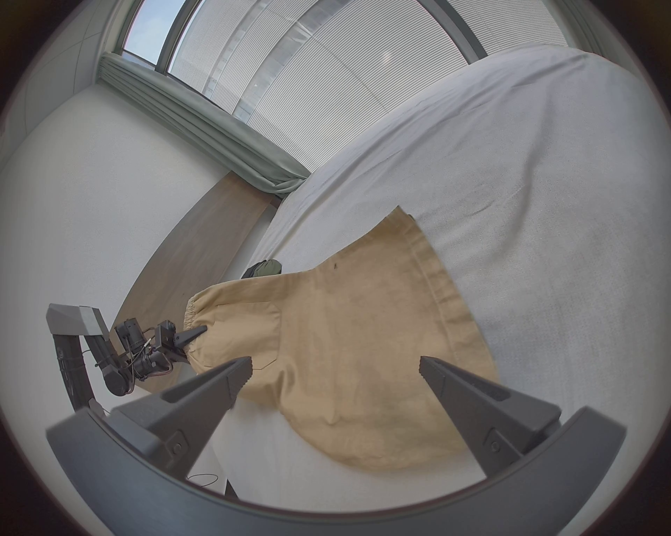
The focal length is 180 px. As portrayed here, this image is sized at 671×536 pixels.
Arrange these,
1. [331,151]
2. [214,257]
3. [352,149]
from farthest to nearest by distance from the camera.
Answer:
[331,151]
[214,257]
[352,149]

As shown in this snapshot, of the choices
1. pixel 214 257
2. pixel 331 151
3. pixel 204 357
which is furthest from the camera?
pixel 331 151

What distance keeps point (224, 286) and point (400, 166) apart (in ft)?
1.371

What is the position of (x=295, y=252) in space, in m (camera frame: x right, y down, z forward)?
(-0.112, -0.044, 0.505)

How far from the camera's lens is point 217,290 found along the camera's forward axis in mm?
306

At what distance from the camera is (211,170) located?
1.060 metres

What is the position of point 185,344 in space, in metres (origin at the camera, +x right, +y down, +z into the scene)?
(-0.282, 0.144, 0.264)

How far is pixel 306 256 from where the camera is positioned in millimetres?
431

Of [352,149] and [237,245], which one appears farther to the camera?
[237,245]

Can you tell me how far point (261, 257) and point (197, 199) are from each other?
707 millimetres

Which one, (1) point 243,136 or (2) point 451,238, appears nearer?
(2) point 451,238

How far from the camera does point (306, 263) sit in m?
0.407

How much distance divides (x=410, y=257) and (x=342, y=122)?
1187 mm

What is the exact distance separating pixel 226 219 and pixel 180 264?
0.406 m

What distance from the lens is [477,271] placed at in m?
0.135

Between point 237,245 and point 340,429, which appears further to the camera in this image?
point 237,245

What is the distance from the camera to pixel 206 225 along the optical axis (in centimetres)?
93.6

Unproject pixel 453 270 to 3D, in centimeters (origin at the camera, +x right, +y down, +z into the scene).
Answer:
(11.3, 0.2, 15.4)

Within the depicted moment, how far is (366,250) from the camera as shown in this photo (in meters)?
0.251

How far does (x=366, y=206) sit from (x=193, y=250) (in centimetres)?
98.1

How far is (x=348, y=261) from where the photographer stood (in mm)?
267

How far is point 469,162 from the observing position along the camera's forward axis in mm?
198

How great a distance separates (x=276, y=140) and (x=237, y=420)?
4.981ft
